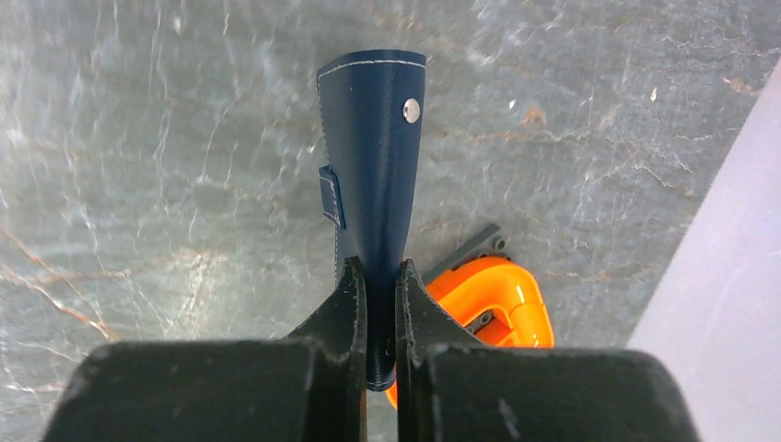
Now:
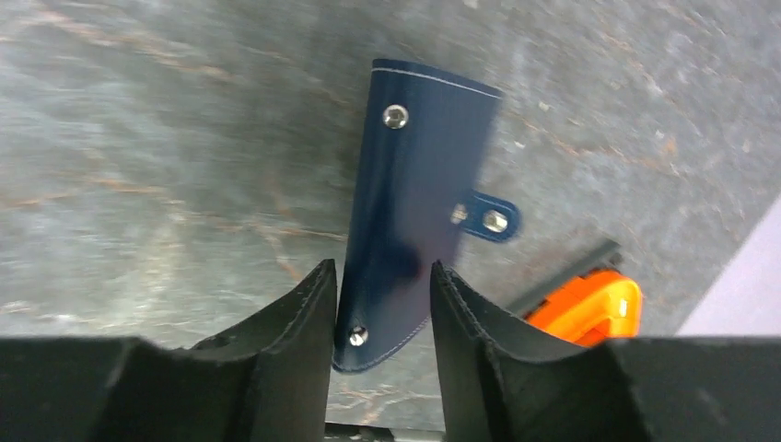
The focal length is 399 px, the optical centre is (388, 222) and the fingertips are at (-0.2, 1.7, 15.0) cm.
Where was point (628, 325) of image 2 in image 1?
[534, 309]
